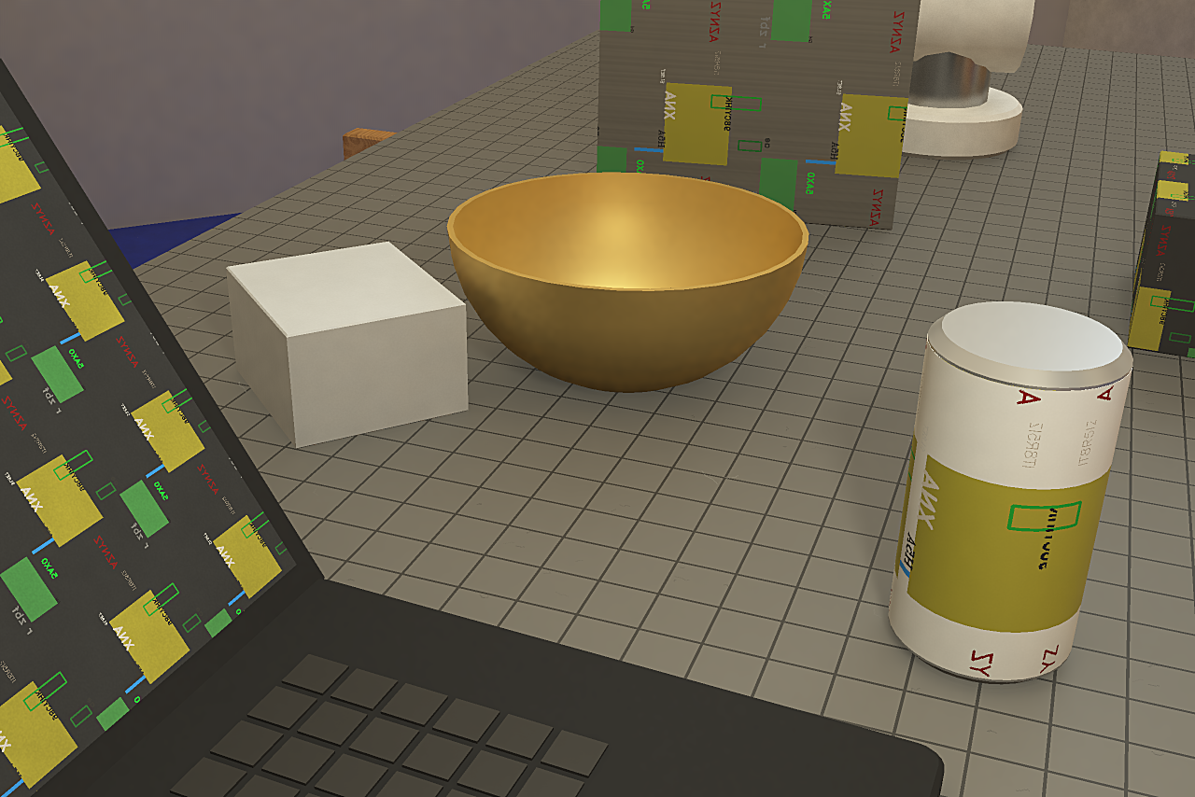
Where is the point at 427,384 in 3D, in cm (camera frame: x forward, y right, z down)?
(64.0, -8.1, -0.7)

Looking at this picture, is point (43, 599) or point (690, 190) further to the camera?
point (690, 190)

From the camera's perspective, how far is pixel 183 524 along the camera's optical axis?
0.462 m

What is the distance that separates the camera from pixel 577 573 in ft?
1.749

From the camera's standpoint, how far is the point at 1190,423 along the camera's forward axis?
664mm

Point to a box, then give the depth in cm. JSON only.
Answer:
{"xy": [348, 342], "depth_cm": 61.0}

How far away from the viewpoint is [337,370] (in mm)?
613

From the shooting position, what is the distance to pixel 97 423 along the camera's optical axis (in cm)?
44.8

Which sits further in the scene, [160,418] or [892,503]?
[892,503]

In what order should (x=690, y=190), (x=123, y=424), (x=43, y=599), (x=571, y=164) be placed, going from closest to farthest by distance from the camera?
(x=43, y=599)
(x=123, y=424)
(x=690, y=190)
(x=571, y=164)

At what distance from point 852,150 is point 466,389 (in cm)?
37.5

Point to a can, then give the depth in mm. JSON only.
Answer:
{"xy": [1005, 487], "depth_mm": 438}

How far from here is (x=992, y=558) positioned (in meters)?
0.450

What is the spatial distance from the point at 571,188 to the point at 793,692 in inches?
14.69

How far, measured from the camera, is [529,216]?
75.0 centimetres

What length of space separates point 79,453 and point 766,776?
242 mm

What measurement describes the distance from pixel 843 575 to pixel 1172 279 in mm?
310

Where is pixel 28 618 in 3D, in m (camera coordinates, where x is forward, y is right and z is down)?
(0.405, -0.171, 0.066)

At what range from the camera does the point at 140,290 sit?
18.98 inches
